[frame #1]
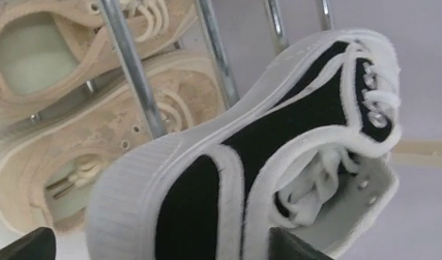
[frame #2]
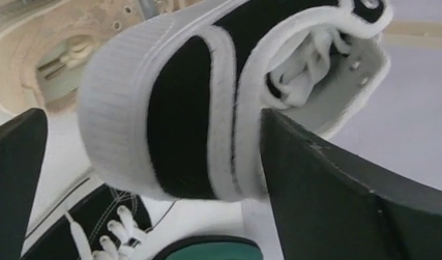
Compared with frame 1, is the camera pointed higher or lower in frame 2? lower
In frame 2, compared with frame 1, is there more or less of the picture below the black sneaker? more
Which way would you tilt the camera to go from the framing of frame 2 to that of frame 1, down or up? up
